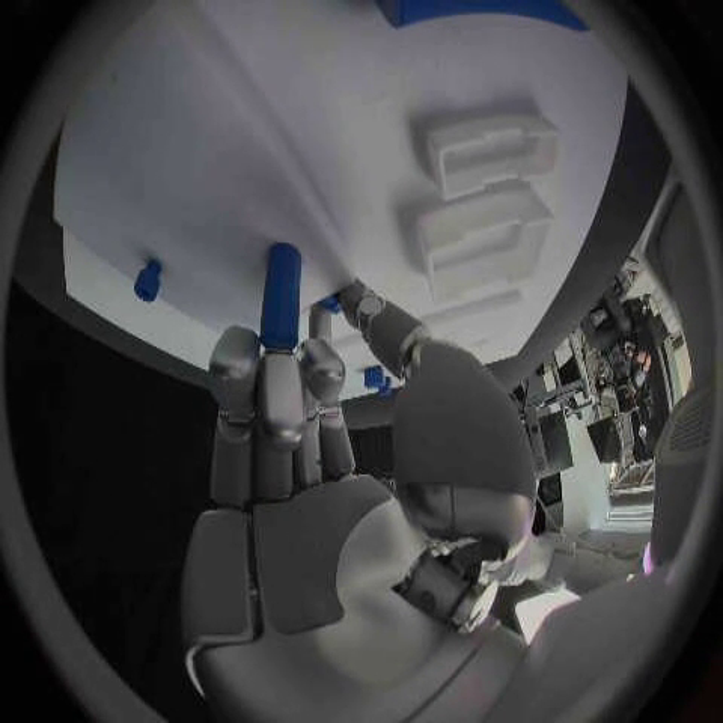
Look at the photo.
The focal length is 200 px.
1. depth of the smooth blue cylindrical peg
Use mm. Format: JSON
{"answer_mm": 78}
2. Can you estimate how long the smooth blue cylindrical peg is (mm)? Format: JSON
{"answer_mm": 43}
